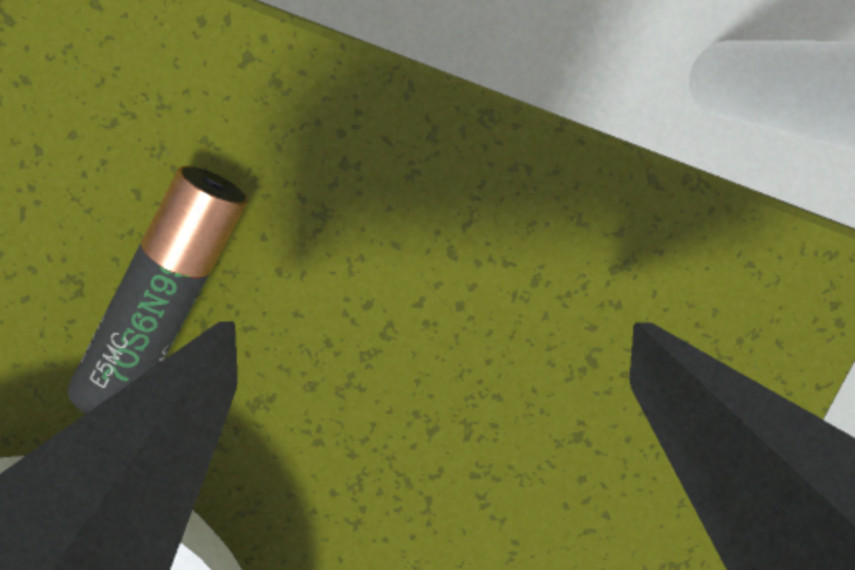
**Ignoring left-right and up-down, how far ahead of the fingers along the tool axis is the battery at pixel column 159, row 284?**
26mm

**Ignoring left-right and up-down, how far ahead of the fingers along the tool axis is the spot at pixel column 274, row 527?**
43mm

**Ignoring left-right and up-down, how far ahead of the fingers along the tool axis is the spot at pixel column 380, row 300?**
43mm

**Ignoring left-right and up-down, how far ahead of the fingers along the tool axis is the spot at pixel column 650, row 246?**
42mm

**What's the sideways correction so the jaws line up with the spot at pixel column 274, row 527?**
Left by 43mm

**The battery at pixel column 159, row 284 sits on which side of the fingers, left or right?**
Left

